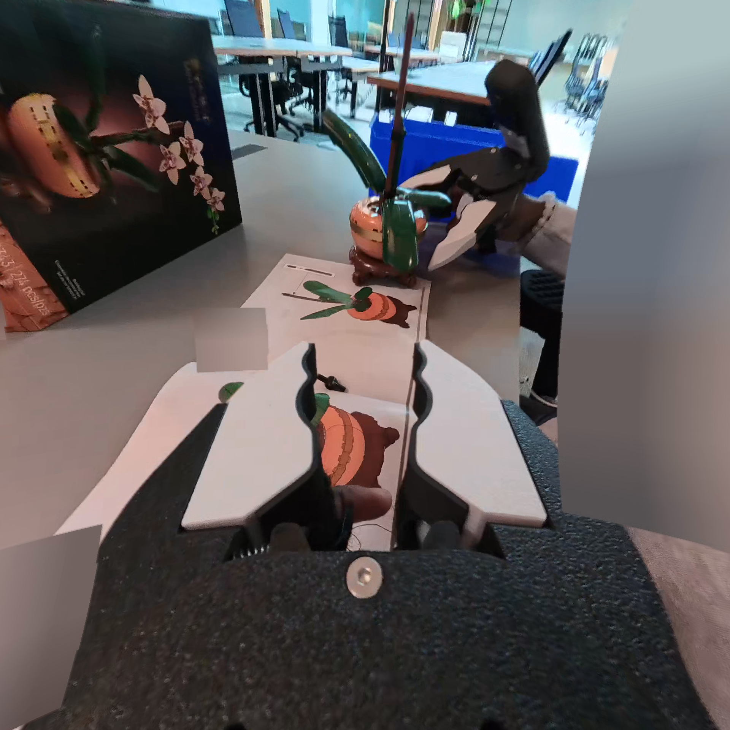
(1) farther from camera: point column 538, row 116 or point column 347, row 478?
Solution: point column 538, row 116
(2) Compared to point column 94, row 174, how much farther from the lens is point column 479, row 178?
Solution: 8.3 centimeters
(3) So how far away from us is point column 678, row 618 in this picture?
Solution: 13.4 centimeters
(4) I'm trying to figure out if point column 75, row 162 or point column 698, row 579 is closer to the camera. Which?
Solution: point column 698, row 579
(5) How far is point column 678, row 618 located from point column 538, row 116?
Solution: 37.2 centimeters
